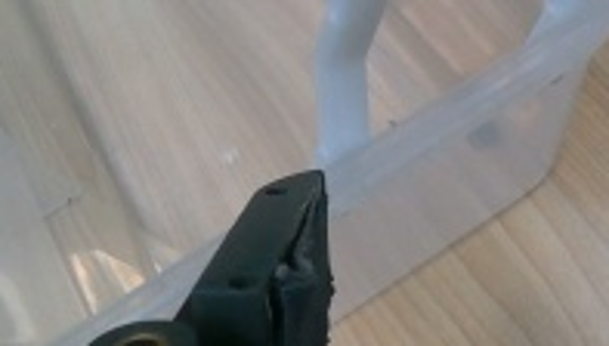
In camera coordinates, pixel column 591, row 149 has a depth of 228 millimetres.
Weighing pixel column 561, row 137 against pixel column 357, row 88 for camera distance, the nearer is pixel column 357, row 88.
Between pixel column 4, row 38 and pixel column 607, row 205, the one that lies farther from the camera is pixel column 4, row 38.
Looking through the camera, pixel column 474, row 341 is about 210 millimetres away.
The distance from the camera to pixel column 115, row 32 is 293 millimetres.
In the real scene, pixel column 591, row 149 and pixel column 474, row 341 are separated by 81 millimetres, point to point.
